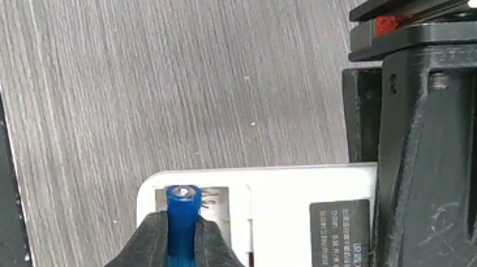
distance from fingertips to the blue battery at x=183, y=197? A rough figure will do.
17 millimeters
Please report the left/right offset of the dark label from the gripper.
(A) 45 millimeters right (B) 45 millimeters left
A
